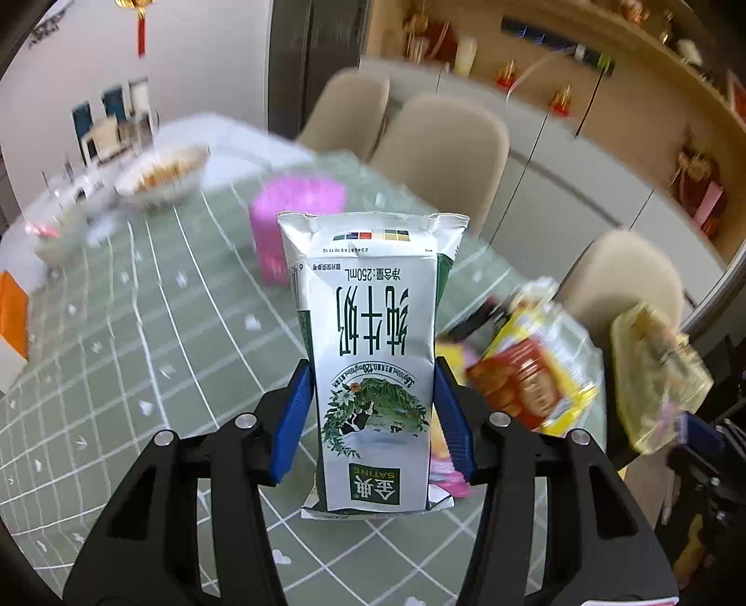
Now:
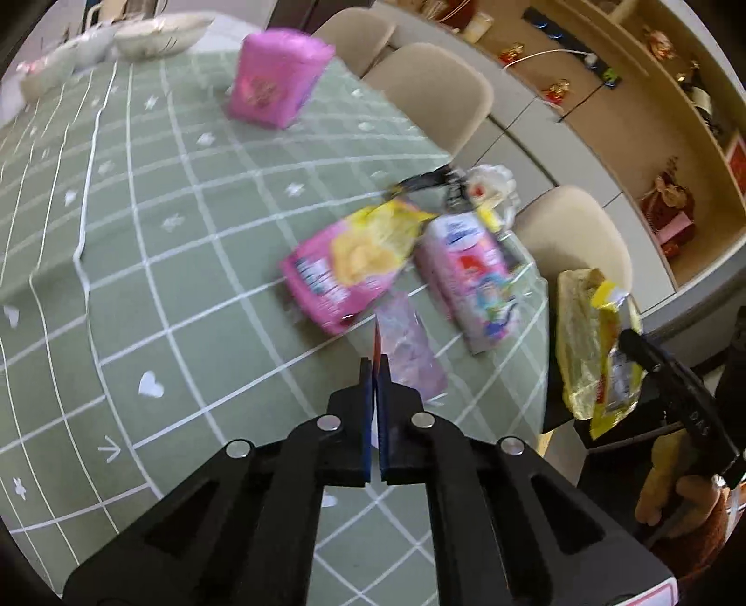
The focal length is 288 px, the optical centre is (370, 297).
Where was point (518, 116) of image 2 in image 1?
[536, 144]
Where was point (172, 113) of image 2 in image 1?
[208, 293]
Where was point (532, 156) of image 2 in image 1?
[561, 182]
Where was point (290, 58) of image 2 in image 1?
hidden
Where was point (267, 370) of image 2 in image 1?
[364, 534]
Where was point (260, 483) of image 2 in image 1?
on the gripper
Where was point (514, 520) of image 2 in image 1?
on the gripper
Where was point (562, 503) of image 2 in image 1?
on the gripper
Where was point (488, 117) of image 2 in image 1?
[508, 156]
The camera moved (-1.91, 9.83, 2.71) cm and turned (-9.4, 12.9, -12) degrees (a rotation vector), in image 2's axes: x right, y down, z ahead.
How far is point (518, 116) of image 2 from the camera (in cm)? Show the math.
Match in image 1: (536, 144)
Lens distortion: too large to triangulate
Estimated depth: about 73.0 cm
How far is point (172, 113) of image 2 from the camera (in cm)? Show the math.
Match in image 1: (208, 293)
Lens distortion: too large to triangulate
Estimated depth: about 19.3 cm
